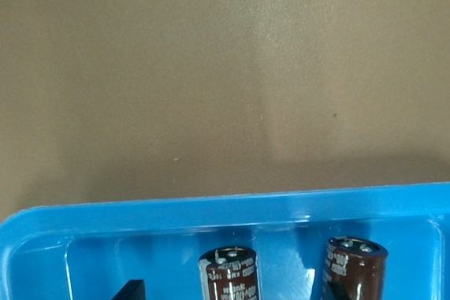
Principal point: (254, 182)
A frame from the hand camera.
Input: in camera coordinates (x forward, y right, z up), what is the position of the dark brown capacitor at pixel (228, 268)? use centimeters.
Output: (14.5, -1.2, -4.1)
